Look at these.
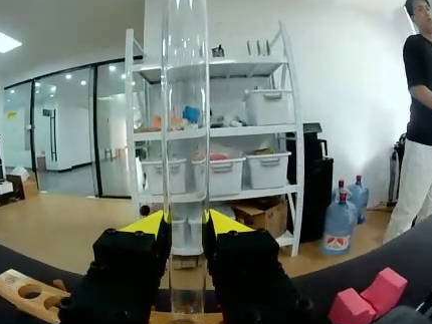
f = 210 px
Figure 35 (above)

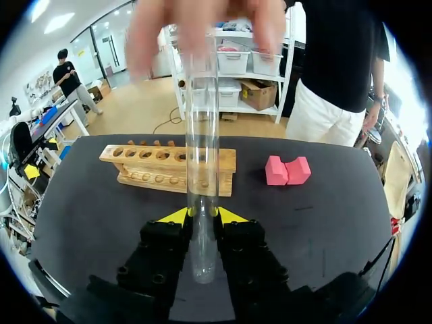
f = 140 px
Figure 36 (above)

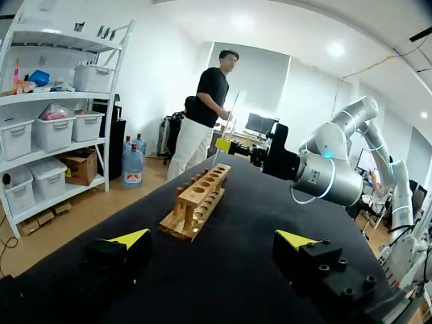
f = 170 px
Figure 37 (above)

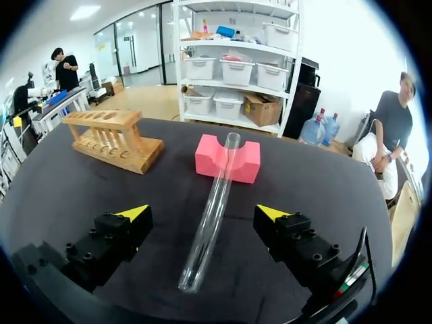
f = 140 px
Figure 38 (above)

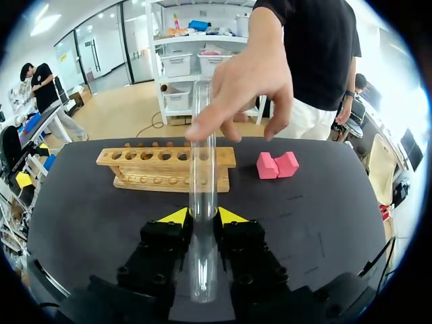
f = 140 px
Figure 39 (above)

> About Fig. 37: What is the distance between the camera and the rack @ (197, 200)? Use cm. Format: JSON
{"result_cm": 26}
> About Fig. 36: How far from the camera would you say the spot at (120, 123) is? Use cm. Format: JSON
{"result_cm": 189}
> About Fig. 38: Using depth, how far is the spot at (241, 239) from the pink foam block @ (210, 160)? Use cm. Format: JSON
{"result_cm": 10}
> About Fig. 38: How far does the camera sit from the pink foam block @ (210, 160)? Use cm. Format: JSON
{"result_cm": 18}
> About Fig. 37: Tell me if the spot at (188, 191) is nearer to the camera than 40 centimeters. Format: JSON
{"result": true}
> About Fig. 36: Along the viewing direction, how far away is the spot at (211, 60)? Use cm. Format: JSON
{"result_cm": 9}
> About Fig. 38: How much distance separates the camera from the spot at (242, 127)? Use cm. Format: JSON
{"result_cm": 160}
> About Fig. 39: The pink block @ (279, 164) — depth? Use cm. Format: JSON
{"result_cm": 28}
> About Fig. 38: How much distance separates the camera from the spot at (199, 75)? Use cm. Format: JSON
{"result_cm": 122}
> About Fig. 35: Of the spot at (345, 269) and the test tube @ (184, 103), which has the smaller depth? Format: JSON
{"result": "test tube @ (184, 103)"}
